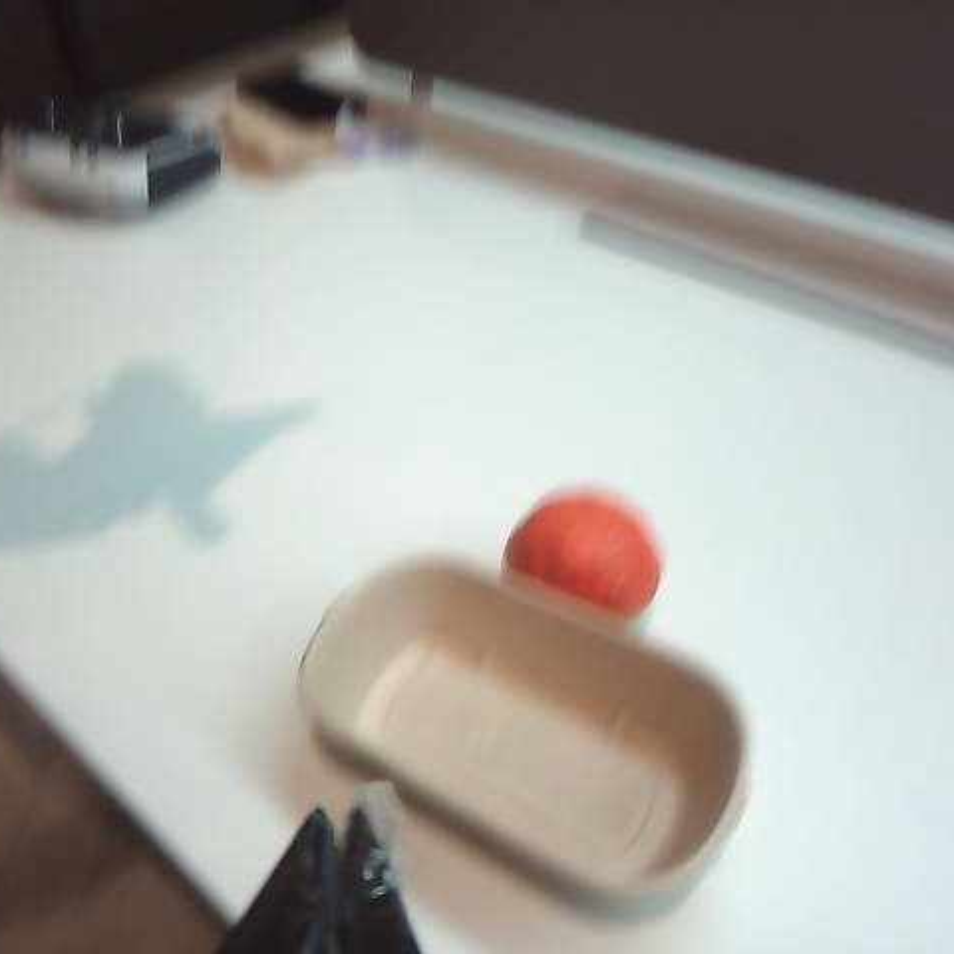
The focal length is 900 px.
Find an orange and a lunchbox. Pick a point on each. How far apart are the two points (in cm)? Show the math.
Orange: at (581, 551), depth ~ 42.0 cm
Lunchbox: at (527, 738), depth ~ 41.8 cm
Difference in the image plane ~ 9.0 cm
Depth difference = 42.0 - 41.8 = 0.2 cm
Total distance = sqrt(difference in the image plane**2 + depth difference**2) = sqrt(9.0**2 + 0.2**2) = 9.0 cm
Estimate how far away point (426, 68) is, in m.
0.985
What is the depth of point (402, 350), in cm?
66.3
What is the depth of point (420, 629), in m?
0.451
